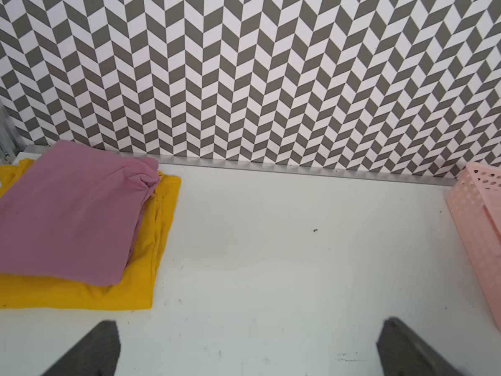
is the robot hand on the right or left of the folded yellow t-shirt seen at (52,294) in this shot?
A: right B: left
Answer: A
If the folded yellow t-shirt seen at (52,294) were slid to the mauve t-shirt seen at (58,213), which way would it move in the image, down or up?
A: down B: up
Answer: B
Which way — right or left — should the gripper move to back off from the mauve t-shirt seen at (58,213)?
A: right B: left
Answer: A
